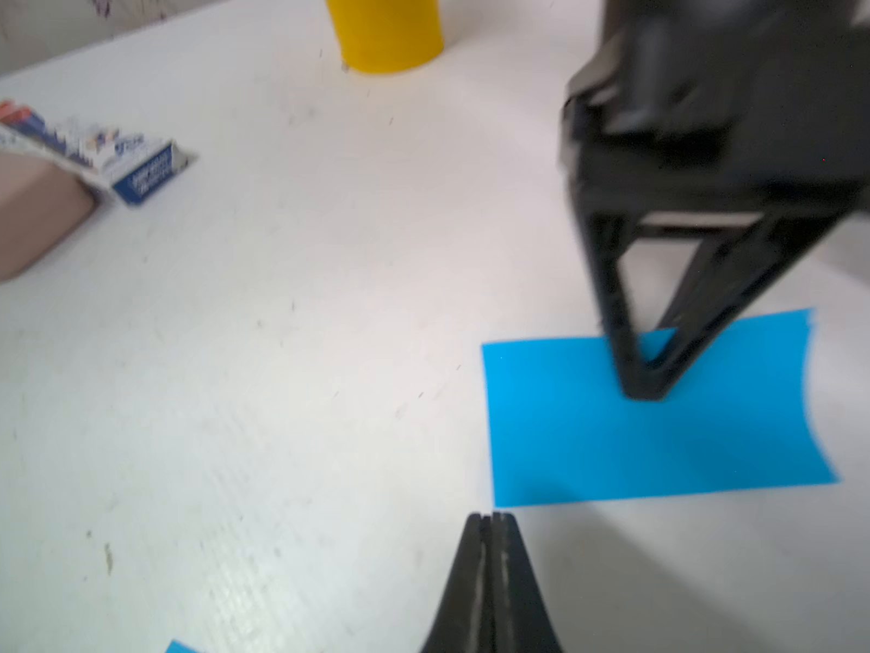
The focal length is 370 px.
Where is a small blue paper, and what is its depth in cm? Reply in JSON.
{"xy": [583, 443], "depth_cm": 13.8}
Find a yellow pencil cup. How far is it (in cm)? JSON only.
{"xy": [387, 32], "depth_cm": 28.1}
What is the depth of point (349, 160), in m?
0.242
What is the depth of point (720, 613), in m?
0.111
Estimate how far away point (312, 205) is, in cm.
22.0
